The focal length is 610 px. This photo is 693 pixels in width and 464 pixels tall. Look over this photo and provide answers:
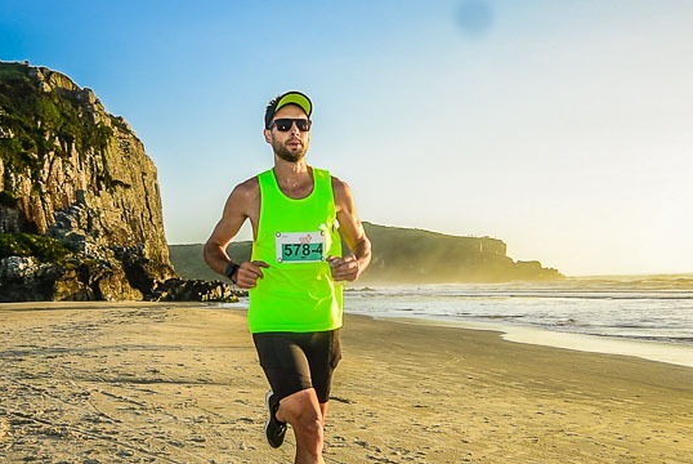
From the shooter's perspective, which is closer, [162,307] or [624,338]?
[624,338]

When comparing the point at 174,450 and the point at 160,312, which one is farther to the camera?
the point at 160,312

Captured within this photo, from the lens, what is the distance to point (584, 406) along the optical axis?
339 inches

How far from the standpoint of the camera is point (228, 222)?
159 inches

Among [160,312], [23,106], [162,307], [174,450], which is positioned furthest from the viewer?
[23,106]

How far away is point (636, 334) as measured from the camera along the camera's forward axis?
2053 centimetres

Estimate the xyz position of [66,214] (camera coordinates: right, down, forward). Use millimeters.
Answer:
(-31471, -1384, 69608)

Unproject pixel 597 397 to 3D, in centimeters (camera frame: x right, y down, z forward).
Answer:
(397, 267, 934)

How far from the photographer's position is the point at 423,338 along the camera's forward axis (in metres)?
19.6

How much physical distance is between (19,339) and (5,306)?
25.4 m

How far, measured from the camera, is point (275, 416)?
3.75m

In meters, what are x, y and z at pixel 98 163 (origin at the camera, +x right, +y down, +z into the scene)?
(-32.36, -8.30, 81.67)

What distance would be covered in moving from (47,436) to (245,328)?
1814 centimetres

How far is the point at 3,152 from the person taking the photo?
64746 millimetres

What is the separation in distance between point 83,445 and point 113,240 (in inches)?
3028

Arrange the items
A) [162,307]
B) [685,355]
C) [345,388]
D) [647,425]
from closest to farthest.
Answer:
[647,425]
[345,388]
[685,355]
[162,307]

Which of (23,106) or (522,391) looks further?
(23,106)

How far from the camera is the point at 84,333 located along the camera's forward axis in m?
18.9

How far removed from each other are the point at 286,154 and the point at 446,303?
46.5 metres

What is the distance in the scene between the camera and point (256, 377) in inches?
424

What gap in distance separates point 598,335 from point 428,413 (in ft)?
47.7

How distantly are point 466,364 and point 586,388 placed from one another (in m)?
3.49

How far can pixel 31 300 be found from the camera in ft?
145
